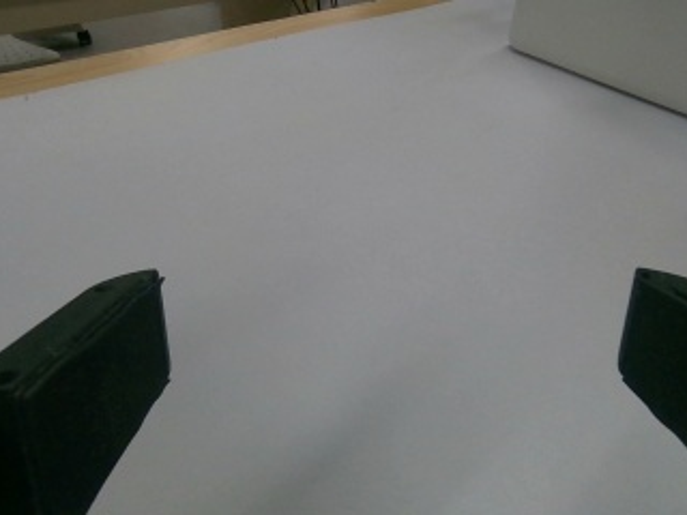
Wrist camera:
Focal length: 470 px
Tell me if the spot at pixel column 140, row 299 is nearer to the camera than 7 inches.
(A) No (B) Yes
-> B
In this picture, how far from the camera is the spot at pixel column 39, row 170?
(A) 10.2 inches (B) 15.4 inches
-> A
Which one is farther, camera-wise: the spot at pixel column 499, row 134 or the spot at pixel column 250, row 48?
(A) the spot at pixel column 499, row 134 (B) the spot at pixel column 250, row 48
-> B
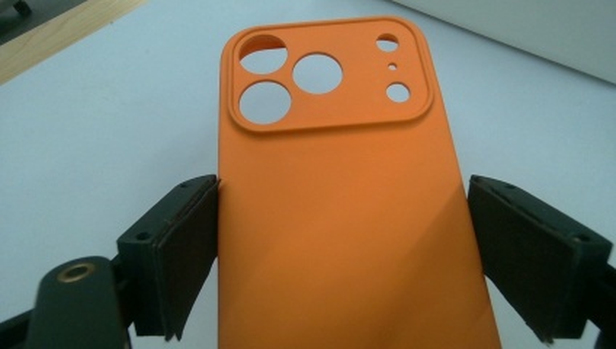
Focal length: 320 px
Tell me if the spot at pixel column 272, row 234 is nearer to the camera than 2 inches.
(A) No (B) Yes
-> A
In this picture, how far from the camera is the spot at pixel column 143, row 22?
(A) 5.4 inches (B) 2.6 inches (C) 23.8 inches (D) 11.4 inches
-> D
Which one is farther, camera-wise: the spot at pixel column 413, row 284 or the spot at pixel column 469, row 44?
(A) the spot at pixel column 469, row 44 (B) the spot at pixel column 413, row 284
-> A
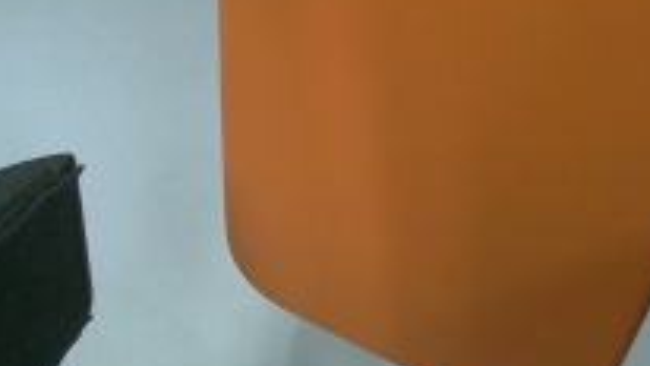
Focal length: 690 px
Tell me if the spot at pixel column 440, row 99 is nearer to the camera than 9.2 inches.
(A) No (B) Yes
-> B
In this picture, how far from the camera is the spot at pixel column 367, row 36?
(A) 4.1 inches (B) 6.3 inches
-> A
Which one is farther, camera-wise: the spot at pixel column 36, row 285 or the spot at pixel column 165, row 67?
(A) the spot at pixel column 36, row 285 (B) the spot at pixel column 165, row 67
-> B
